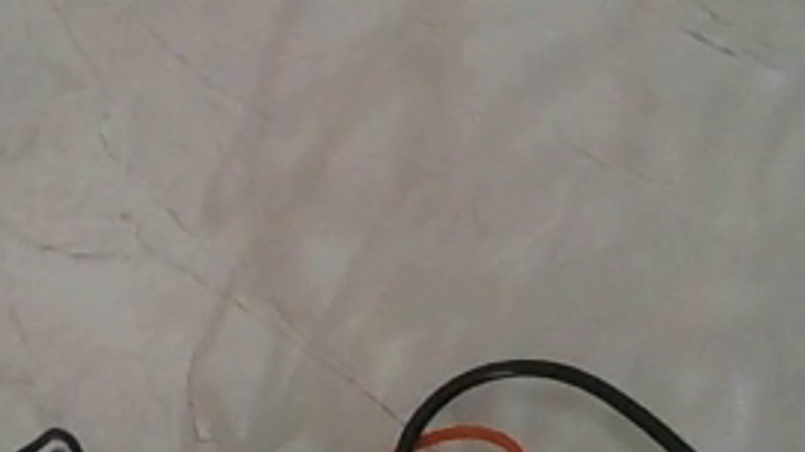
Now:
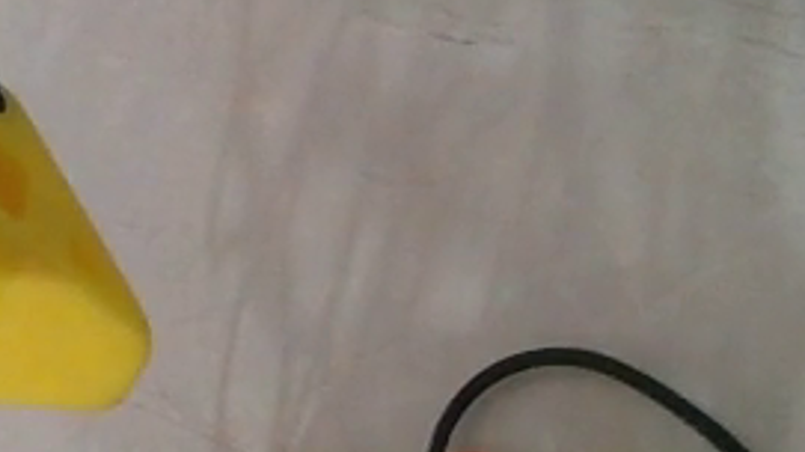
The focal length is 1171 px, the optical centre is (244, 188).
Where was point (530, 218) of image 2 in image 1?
[767, 249]
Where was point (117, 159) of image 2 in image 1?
[264, 39]
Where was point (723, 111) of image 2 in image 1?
out of view
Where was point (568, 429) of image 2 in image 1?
out of view
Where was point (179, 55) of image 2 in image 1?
out of view
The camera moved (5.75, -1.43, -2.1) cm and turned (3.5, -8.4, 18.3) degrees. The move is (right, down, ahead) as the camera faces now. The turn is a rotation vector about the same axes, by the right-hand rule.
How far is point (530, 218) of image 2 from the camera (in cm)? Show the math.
Same point in image 1: (767, 249)
Lens distortion: small
Corrected for the turn = (767, 249) rotated by (-3.5, 8.4, -18.3) degrees = (990, 117)
Disparity in x = 990 - 530 = 460 px
Pixels from centre = 990 - 244 = 746 px
Depth = (focal length × move right - pixels from centre × move ahead) / disparity = (1171 × 5.75 - 746 × (-2.1)) / 460 = (6733.25 - (-1566.6)) / 460 = 8299.85 / 460 = 18.0 cm
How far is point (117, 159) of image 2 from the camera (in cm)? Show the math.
Same point in image 1: (264, 39)
Lens distortion: small
Corrected for the turn = (264, 39) rotated by (-3.5, 8.4, -18.3) degrees = (397, 83)
Disparity in x = 397 - 117 = 280 px
Pixels from centre = 397 - 244 = 153 px
Depth = (focal length × move right - pixels from centre × move ahead) / disparity = (1171 × 5.75 - 153 × (-2.1)) / 280 = (6733.25 - (-321.3)) / 280 = 7054.55 / 280 = 25.2 cm
